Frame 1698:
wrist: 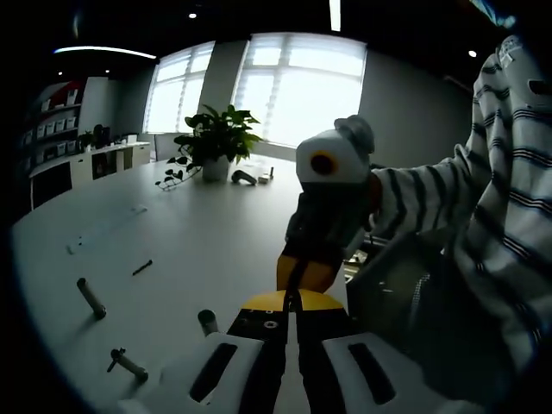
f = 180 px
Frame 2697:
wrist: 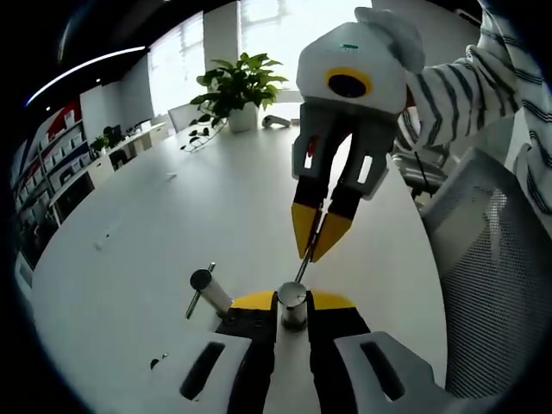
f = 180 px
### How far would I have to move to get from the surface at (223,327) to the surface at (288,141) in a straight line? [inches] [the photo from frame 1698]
96 inches.

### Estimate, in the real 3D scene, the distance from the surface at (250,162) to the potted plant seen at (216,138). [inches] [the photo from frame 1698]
27 inches.

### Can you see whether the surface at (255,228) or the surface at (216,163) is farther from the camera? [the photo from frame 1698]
The surface at (216,163).

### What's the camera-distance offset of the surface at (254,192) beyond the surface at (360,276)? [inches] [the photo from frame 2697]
6 inches.

